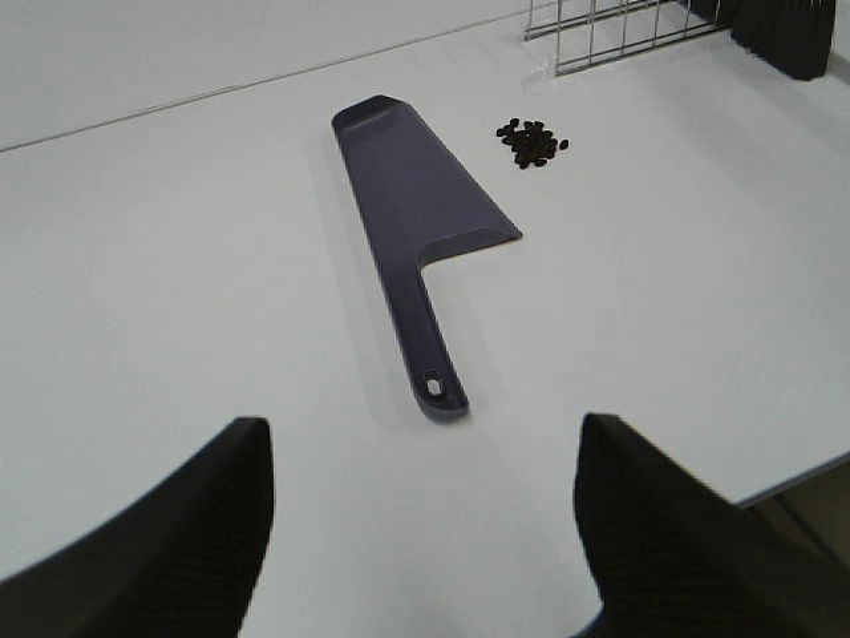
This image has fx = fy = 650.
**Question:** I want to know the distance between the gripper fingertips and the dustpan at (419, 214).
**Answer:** 427 mm

